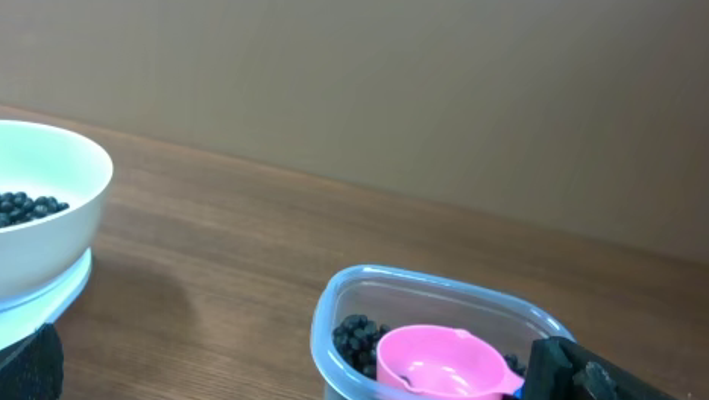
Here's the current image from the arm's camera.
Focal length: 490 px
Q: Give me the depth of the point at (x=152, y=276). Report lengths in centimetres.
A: 39.1 cm
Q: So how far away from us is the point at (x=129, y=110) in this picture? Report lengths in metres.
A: 0.619 m
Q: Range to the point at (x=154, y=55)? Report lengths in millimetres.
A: 585 mm
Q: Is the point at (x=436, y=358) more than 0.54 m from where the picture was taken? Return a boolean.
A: False
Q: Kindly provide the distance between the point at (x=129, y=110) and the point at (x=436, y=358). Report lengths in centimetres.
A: 50.6 cm
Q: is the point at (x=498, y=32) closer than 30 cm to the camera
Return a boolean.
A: False
